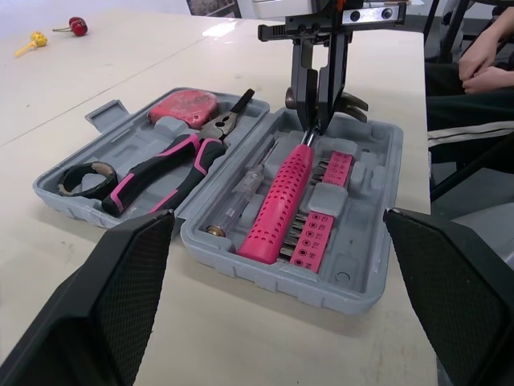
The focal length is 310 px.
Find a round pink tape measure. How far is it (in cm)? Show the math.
Position in the image: (183, 105)
Edge pixels: (156, 104), (216, 112)
Size in pixels = √((216 - 156)² + (112 - 104)²) = 61 px
Real size ≈ 6.2 cm
Distance = focal length · real size / size in pixels = 310 · 6.2 / 61 = 31.5 cm
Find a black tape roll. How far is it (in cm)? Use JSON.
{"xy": [67, 182], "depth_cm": 23.4}
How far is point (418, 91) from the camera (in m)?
0.400
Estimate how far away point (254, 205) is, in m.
0.219
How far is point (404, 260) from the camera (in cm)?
9.2
